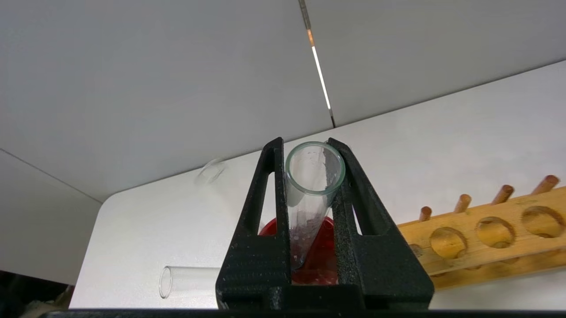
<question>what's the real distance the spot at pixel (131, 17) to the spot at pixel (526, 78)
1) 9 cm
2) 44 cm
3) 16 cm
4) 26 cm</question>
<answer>2</answer>
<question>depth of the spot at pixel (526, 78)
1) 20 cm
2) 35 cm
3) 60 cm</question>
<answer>2</answer>
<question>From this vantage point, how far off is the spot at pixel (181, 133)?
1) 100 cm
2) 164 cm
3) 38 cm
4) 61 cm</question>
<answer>3</answer>
